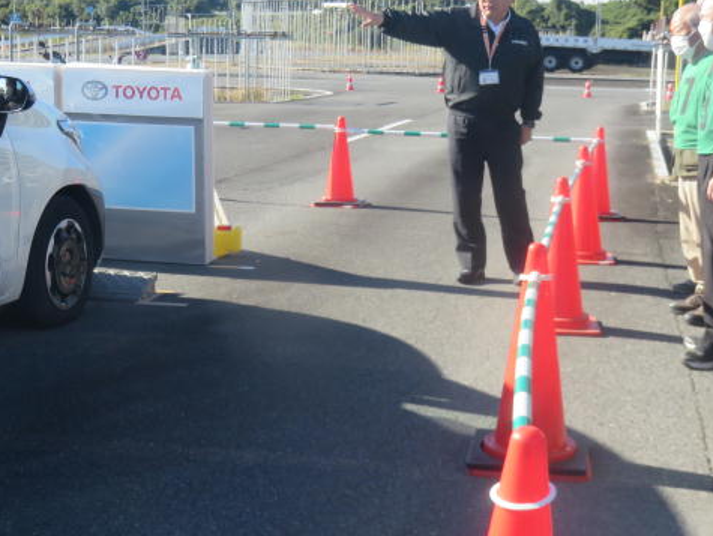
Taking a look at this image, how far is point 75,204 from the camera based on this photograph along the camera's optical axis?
7.00 meters

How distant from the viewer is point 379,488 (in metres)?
4.61

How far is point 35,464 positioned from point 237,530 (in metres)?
1.10

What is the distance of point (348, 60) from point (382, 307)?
39.4 meters

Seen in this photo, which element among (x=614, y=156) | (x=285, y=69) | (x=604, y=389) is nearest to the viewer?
(x=604, y=389)

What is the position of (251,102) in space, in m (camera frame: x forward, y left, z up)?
(30.24, 2.73, 4.30)

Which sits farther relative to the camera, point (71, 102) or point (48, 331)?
point (71, 102)

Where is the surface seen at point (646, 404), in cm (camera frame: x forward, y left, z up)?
(577, -145, -68)

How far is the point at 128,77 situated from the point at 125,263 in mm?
1424

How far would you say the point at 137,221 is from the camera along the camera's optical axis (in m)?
8.94

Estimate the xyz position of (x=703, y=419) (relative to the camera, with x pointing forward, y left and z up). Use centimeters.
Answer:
(555, -167, -73)

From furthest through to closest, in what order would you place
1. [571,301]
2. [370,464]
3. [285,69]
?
1. [285,69]
2. [571,301]
3. [370,464]

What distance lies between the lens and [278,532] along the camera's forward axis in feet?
13.8

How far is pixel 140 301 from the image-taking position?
7744 mm

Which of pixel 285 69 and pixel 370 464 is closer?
pixel 370 464

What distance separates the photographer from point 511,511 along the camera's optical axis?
2.58m

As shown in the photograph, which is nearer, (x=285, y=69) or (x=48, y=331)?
(x=48, y=331)

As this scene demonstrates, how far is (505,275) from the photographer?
891 centimetres

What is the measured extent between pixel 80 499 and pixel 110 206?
15.9 feet

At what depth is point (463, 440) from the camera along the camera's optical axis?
5.20 meters

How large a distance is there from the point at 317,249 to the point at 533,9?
6372cm

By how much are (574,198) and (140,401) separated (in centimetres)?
454

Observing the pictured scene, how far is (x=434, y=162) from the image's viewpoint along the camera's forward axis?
655 inches
